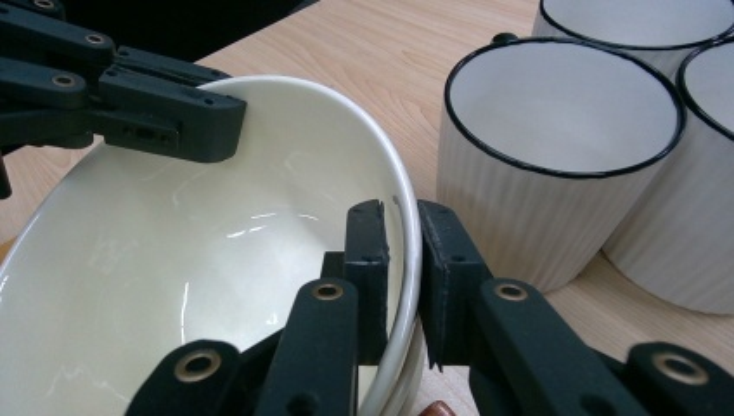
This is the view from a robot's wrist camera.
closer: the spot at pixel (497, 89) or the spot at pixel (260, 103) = spot at pixel (260, 103)
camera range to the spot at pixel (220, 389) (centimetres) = 4.8
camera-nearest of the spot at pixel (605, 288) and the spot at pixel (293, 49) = spot at pixel (605, 288)
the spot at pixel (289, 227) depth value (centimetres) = 15.3
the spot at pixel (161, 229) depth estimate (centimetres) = 13.2
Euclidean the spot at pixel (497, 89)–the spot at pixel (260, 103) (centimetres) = 12.2
